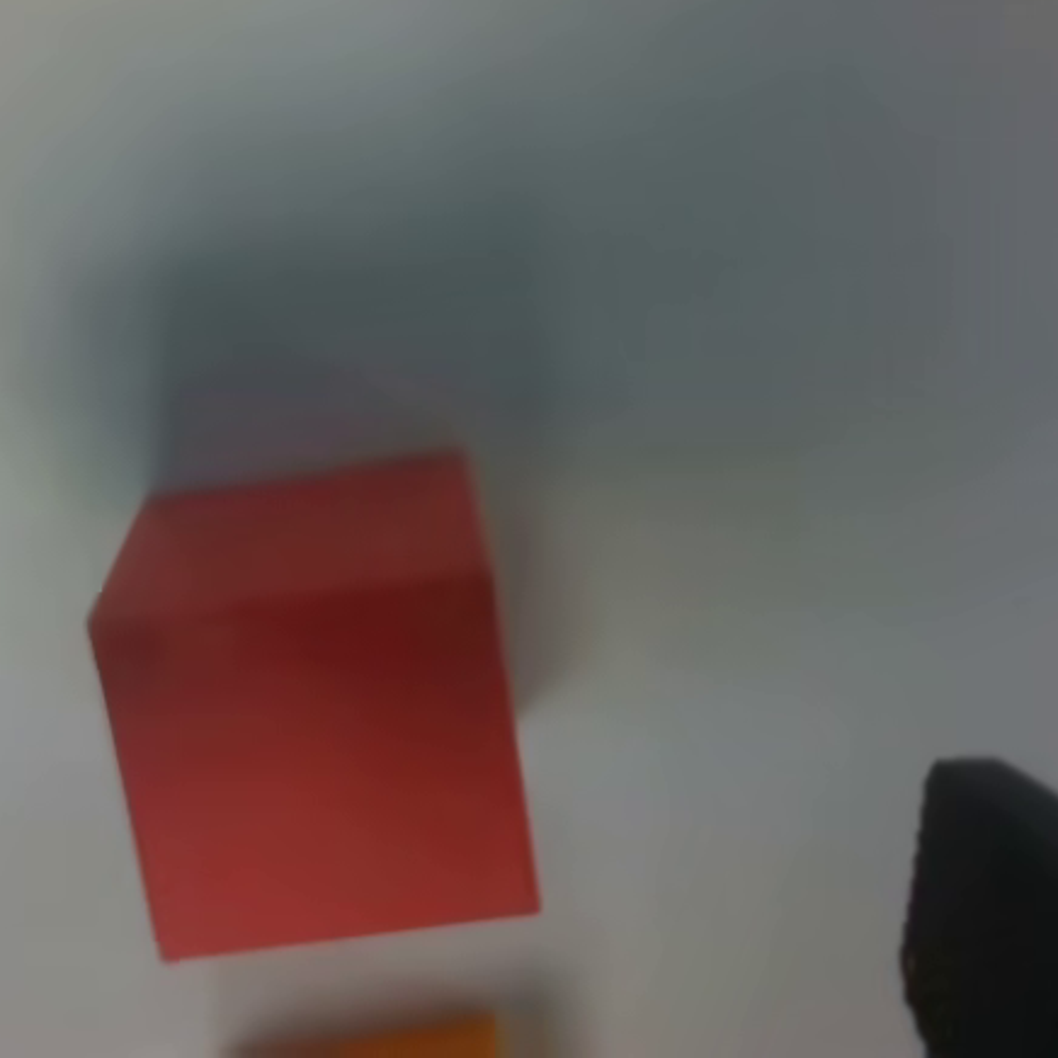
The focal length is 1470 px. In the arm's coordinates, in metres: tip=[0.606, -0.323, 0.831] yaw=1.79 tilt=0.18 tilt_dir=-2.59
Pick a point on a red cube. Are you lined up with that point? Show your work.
Red cube: pixel (314, 707)
Spot straight below the gripper: (371, 705)
Offset right in the image ≈ -0.006 m
Offset up in the image ≈ 0.000 m
Image right, in the arm's axes = (cos(yaw), sin(yaw)) = (cos(1.79), sin(1.79)) = (-0.217, 0.976)
Image up, in the arm's axes = (-sin(yaw), cos(yaw)) = (-0.976, -0.217)
Move = offset right * image right + offset up * image up = -0.006 * (-0.217, 0.976) + 0.000 * (-0.976, -0.217) = (0.001, -0.006) m
Goal = tip + move = (0.606, -0.323) + (0.001, -0.006) = (0.607, -0.329) m
Distance to move = sqrt(0.001^2 + (-0.006)^2) = 0.006 m
Lined up (within 0.02 m)? 0.006 < 0.02, so yes
